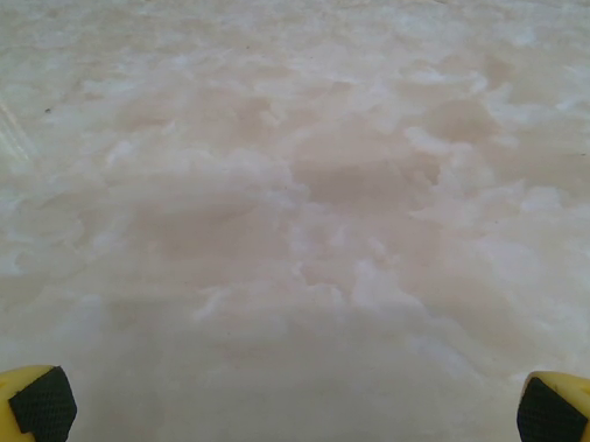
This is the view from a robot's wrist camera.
- how far is it point (6, 209) to point (218, 250)
Options: 2.8 inches | 4.2 inches
- 4.2 inches
- how far is it point (413, 193) to point (420, 181)
Use inches.
- 0.3 inches
- how far is it point (447, 54) to point (285, 398)
Options: 9.1 inches | 4.2 inches
- 9.1 inches
- Which one is more distant from the lens: point (285, 398) or point (413, 193)?
Options: point (413, 193) | point (285, 398)
- point (413, 193)
- In this photo, does point (420, 181) lie less than 4 inches from the point the shot was taken from?
Options: No | Yes
- No
- depth from camera for point (6, 209)
Options: 8.4 inches | 28.6 inches | 19.1 inches | 12.7 inches
- 8.4 inches
- What distance separates point (545, 58) from the camera?
Options: 1.3 inches | 2.7 inches | 11.0 inches | 5.4 inches
- 11.0 inches
